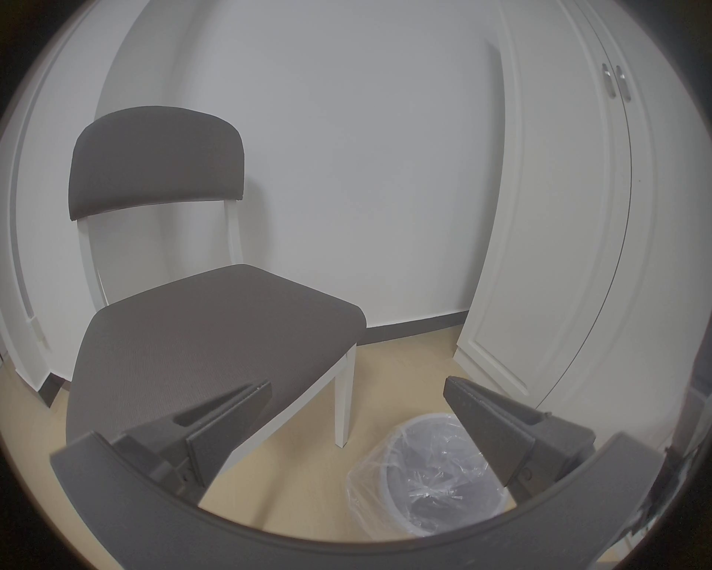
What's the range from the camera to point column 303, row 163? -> ~499 mm
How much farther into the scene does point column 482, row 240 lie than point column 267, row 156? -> ~361 mm
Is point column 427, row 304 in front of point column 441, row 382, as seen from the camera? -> no
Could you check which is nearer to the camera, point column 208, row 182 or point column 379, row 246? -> point column 208, row 182
